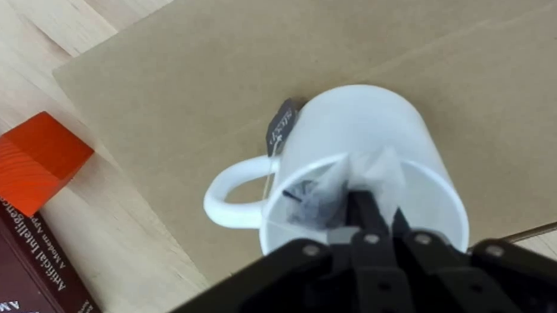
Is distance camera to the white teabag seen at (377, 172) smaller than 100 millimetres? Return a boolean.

false

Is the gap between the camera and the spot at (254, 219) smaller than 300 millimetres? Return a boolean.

true

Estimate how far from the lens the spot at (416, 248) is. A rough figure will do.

121 millimetres

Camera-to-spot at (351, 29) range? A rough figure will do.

220 millimetres

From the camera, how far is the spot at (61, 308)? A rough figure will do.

416 millimetres

